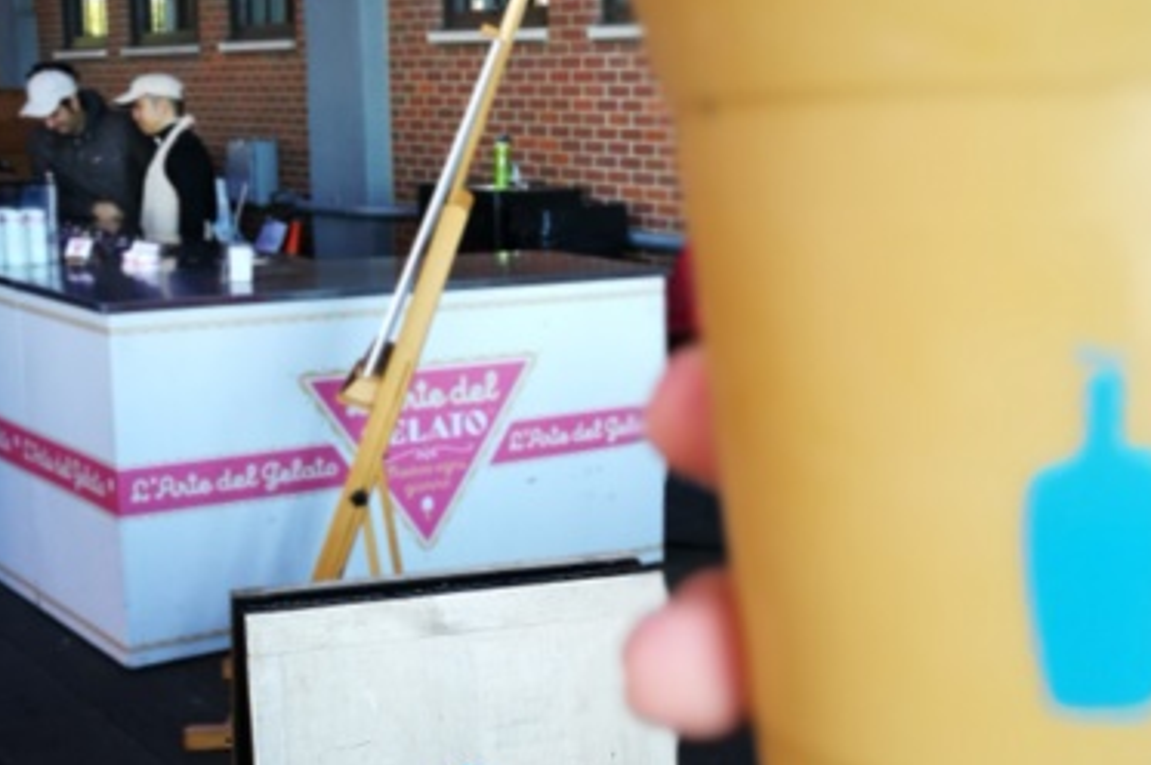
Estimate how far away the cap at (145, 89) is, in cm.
650.0
